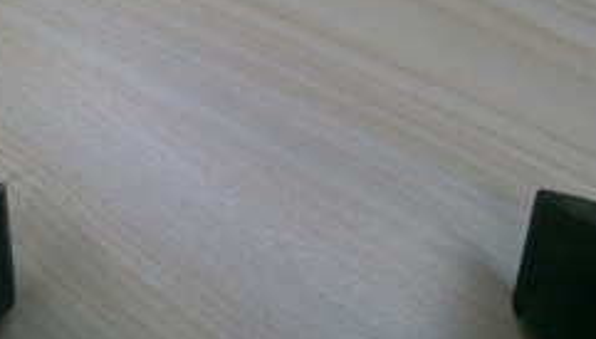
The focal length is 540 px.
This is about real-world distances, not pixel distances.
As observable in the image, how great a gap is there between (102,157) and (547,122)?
0.096 metres

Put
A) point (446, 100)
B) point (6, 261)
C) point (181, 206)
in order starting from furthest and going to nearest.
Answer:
point (446, 100) > point (181, 206) > point (6, 261)

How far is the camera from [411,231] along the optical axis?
0.362ft

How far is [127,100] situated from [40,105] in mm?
19

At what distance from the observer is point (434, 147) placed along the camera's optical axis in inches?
4.72

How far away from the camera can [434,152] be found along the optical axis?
0.392ft

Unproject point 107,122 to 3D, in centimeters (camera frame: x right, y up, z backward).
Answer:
(-4.1, 1.0, -11.1)

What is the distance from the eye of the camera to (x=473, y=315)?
10.4cm

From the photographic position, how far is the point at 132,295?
0.314 ft

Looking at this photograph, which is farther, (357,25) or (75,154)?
(357,25)

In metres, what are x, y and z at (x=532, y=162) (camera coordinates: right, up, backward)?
(0.048, 0.002, -0.122)

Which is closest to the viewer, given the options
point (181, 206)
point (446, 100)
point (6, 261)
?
point (6, 261)

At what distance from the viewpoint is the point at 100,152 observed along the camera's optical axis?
10.8 centimetres

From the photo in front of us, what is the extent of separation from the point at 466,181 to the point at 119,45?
0.082 metres

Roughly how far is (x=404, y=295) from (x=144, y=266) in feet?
0.160

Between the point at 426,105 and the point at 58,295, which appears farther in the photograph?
the point at 426,105

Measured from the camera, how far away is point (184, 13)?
128 mm

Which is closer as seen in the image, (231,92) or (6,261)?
(6,261)

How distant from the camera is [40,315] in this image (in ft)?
0.300

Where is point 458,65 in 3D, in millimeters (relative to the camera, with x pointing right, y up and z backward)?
(36, 24, -131)

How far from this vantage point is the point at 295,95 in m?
0.121

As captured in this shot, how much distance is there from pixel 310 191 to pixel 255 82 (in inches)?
1.13
